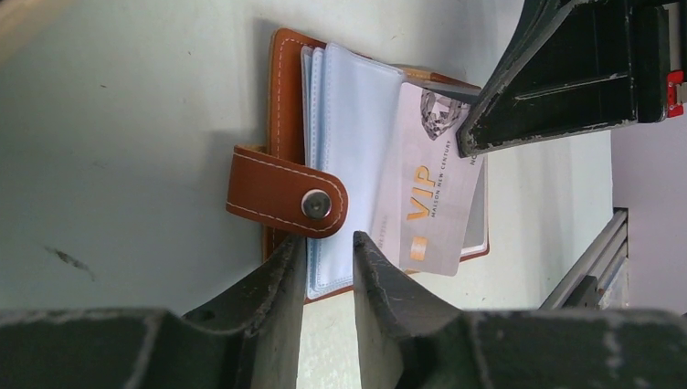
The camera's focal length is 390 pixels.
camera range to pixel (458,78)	9.5 in
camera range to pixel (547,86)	7.5 in
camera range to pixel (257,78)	5.6 in
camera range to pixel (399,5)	7.8 in
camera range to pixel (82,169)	4.1 in
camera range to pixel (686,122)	20.7 in
